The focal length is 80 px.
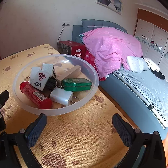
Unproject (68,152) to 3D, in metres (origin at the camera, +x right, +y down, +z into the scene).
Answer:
(-0.024, 0.112, 0.092)

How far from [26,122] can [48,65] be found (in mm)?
135

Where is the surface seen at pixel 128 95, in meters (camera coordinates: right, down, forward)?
(0.553, 0.134, 0.876)

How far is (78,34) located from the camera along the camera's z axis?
142.2 centimetres

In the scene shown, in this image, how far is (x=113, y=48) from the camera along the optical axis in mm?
893

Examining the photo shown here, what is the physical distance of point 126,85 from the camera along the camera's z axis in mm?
883

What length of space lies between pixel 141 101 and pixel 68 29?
1.77 meters

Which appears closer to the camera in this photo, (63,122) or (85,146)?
(85,146)

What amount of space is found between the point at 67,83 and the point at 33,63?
0.16 m

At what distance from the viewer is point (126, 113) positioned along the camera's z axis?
3.033 feet

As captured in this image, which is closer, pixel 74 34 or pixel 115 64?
pixel 115 64

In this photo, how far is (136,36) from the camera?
244.9 centimetres

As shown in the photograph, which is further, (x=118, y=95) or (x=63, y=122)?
(x=118, y=95)

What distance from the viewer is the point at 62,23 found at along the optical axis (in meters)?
1.22

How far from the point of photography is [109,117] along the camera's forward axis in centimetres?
15.5

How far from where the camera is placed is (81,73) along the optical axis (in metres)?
0.26

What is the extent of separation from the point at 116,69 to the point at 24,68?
3.252 feet
